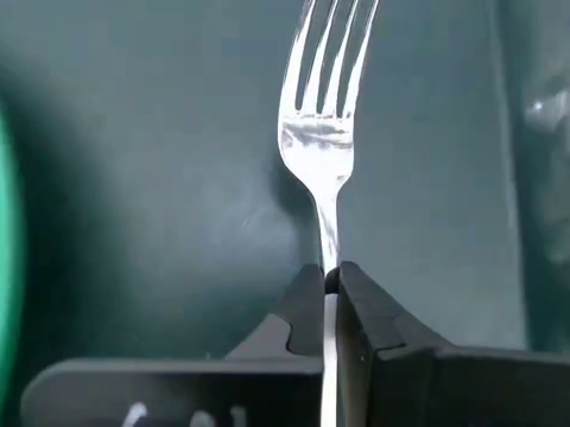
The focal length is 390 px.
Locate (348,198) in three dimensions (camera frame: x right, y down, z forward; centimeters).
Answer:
(2.5, -0.6, 15.0)

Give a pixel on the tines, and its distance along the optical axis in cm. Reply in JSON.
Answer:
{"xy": [333, 30], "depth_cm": 16.7}

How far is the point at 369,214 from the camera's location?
149 millimetres

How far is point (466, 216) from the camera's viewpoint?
0.15 m

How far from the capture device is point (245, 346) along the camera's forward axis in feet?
0.20

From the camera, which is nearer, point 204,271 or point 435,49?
point 204,271

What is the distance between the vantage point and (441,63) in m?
0.17

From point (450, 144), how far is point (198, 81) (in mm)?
105

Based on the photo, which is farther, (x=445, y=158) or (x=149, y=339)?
(x=445, y=158)

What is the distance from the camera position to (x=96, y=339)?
12.6 centimetres

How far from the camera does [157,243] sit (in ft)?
0.44

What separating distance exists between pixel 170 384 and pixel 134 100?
5.44 inches

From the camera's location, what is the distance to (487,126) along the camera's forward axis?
160 mm

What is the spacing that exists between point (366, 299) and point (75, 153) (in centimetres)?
12.0

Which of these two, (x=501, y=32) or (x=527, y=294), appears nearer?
(x=527, y=294)

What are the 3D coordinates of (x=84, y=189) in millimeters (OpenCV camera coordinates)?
(-73, -9, 138)

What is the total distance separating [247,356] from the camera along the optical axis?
5.8 centimetres

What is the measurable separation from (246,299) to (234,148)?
57mm

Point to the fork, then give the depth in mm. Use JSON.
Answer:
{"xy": [328, 131], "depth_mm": 148}
